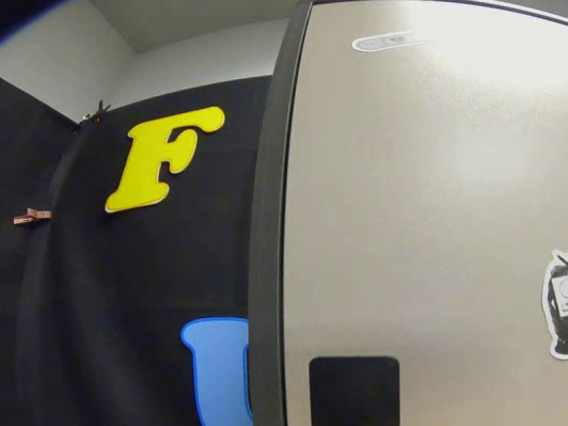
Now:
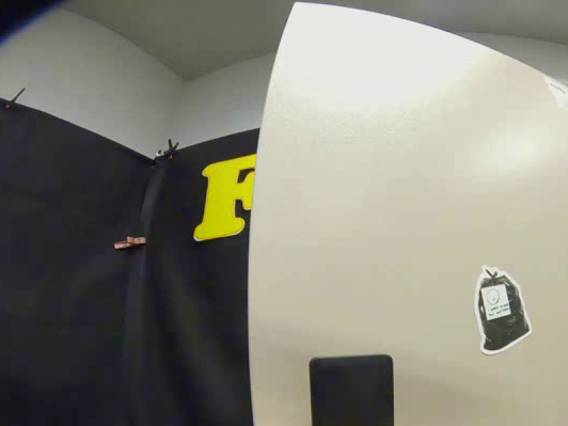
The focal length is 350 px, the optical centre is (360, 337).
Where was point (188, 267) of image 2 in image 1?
[95, 246]
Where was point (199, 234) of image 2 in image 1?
[111, 204]
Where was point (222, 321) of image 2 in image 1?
[129, 313]
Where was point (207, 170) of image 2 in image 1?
[135, 130]
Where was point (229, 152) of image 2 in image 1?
[165, 109]
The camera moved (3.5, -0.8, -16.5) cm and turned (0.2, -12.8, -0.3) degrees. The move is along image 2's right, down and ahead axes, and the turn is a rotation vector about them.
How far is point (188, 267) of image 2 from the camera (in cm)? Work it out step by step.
Same point in image 1: (95, 246)
Lens distortion: too large to triangulate
Depth ~ 82.6 cm
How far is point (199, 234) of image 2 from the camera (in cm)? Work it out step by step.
Same point in image 1: (111, 204)
Lens distortion: too large to triangulate
Depth ~ 82.6 cm
